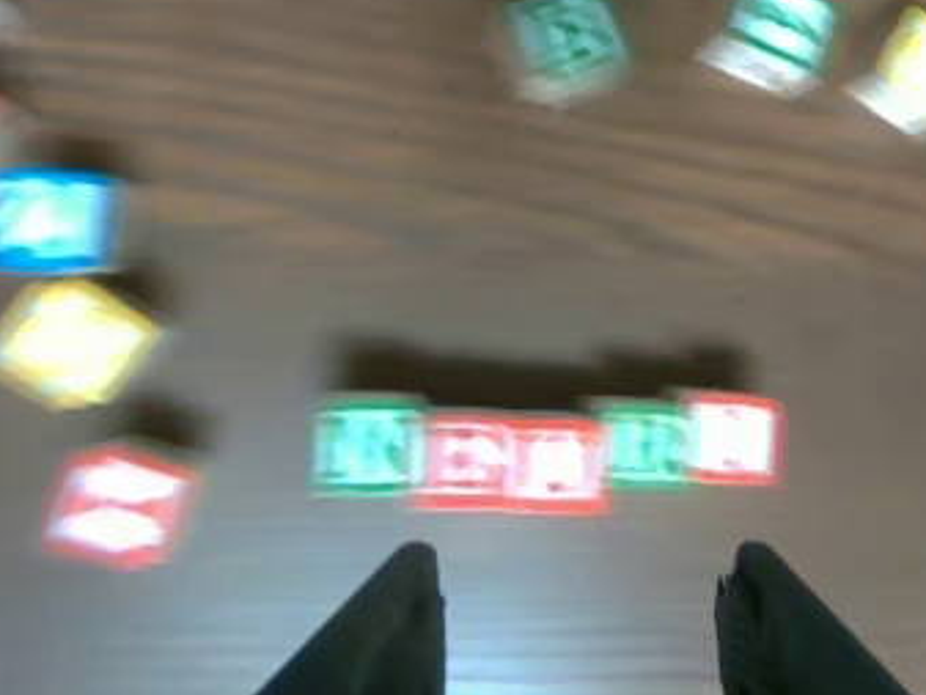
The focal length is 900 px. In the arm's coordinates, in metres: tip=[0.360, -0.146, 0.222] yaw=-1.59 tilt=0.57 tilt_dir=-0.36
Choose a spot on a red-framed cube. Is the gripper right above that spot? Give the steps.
Red-framed cube: pixel (737, 418)
Spot straight below the gripper: (439, 428)
Offset right in the image ≈ 0.101 m
Offset up in the image ≈ 0.003 m
Image right, in the arm's axes = (cos(yaw), sin(yaw)) = (cos(-1.59), sin(-1.59)) = (-0.019, -1.000)
Image up, in the arm's axes = (-sin(yaw), cos(yaw)) = (1.000, -0.019)
Move = offset right × image right + offset up × image up = 0.101 × (-0.019, -1.000) + 0.003 × (1.000, -0.019) = (0.001, -0.101) m
Goal = tip + move = (0.360, -0.146) + (0.001, -0.101) = (0.361, -0.247) m
Length of the move = √(0.001² + (-0.101)²) = 0.101 m
Lined up (within 0.02 m)? 0.101 ≥ 0.02, so no
